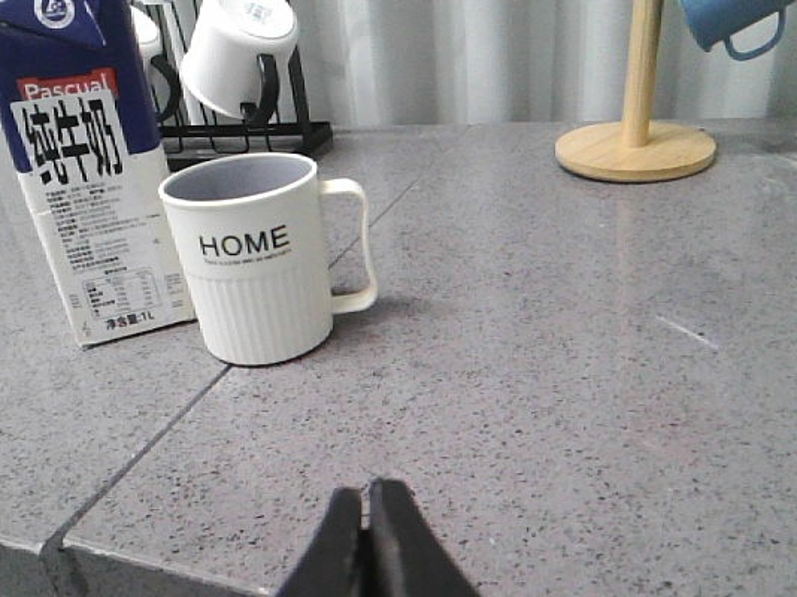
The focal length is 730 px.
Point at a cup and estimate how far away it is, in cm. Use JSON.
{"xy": [242, 212], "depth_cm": 35.0}
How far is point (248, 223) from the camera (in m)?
0.354
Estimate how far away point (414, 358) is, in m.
0.390
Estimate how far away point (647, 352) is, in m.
0.369
